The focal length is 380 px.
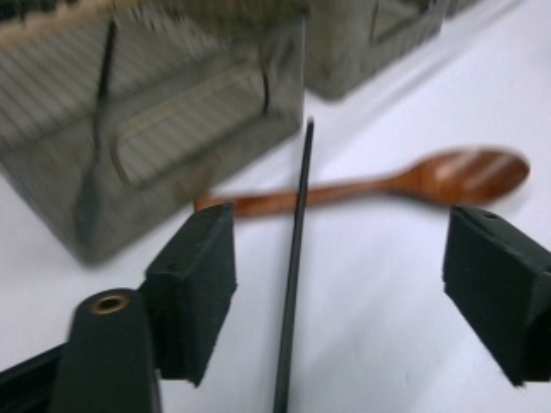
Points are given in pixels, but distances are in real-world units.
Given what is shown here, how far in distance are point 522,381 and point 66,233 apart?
169mm

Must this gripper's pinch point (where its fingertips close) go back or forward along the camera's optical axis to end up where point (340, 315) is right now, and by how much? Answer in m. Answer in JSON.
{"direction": "forward", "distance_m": 0.061}

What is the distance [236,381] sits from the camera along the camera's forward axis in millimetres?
159

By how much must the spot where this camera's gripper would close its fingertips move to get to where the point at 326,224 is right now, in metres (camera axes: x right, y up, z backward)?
(0.009, -0.002, -0.093)

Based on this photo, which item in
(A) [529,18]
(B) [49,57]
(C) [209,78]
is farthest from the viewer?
(A) [529,18]

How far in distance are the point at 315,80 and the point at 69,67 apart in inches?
7.57

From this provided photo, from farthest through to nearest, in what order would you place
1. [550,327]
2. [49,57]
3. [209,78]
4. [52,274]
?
[49,57] → [52,274] → [209,78] → [550,327]

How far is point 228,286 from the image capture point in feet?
0.315

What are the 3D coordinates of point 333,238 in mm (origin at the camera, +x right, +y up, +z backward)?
(31, -17, -199)

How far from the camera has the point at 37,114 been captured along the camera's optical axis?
26.8cm

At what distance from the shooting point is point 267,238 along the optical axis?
0.201m

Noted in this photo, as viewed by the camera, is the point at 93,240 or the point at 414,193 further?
the point at 414,193

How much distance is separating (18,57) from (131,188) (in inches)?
8.92

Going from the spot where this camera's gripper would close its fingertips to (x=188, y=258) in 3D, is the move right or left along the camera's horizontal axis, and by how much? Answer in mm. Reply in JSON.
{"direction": "left", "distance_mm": 37}

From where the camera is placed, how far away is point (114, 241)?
0.609ft

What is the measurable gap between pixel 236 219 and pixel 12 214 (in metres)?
0.122

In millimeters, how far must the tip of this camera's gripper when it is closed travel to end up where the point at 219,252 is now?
40

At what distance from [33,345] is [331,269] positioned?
0.139m

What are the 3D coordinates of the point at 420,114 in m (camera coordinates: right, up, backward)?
(0.104, 0.066, -0.257)

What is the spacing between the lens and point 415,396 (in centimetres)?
15.0

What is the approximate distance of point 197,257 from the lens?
0.252 feet

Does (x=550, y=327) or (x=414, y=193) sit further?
(x=414, y=193)

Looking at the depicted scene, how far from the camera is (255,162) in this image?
0.766ft

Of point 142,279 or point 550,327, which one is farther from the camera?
point 142,279

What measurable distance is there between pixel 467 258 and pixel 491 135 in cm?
19.6

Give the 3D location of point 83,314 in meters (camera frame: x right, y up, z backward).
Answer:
(-0.033, -0.018, -0.067)

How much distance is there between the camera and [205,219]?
95 mm
